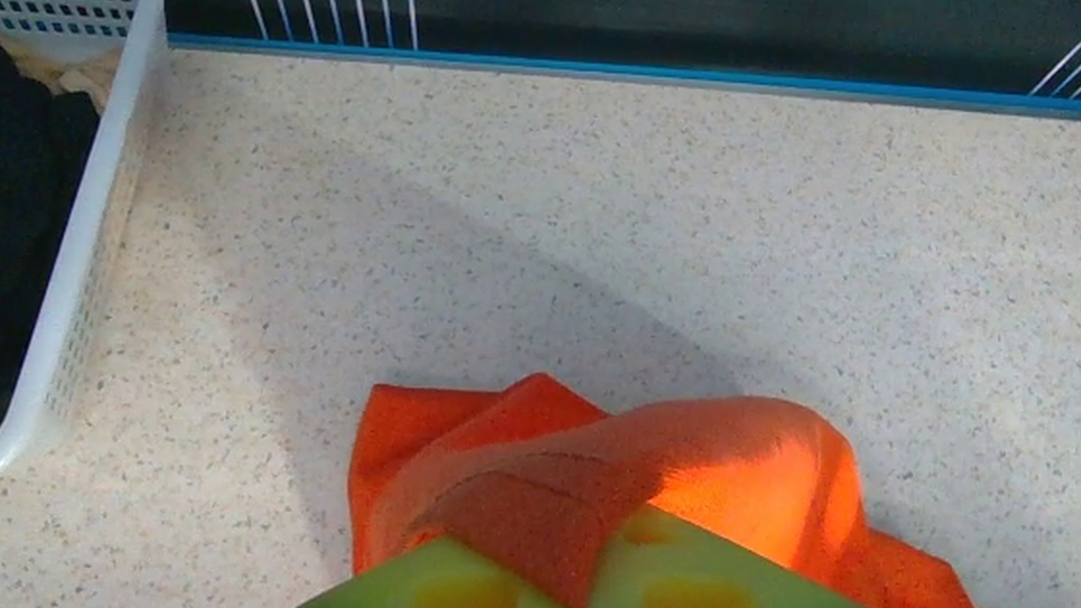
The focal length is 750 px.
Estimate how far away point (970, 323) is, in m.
0.510
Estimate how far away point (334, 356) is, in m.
0.453
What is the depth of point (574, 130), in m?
0.540
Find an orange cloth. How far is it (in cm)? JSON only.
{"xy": [526, 506], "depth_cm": 8.5}
